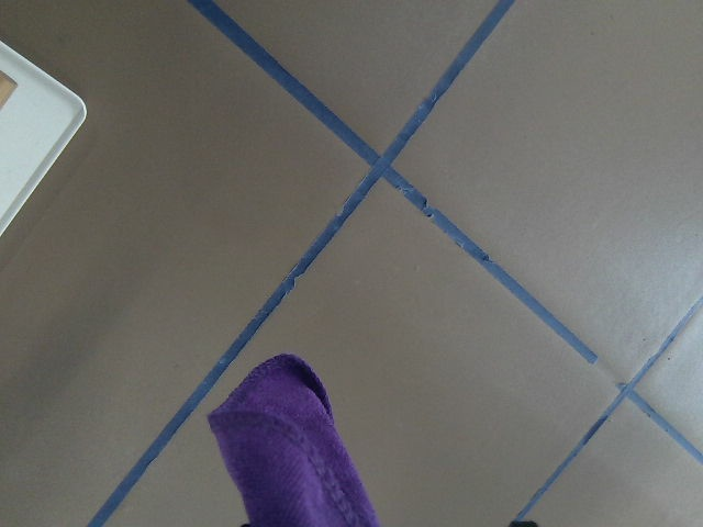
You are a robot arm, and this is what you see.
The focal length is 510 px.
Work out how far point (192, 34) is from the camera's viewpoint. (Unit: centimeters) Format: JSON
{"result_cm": 30.6}

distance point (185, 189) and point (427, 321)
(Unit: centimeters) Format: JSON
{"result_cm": 22.5}

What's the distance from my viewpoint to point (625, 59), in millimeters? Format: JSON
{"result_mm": 418}

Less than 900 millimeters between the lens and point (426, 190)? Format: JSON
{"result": true}

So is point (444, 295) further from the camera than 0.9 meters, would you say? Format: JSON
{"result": false}

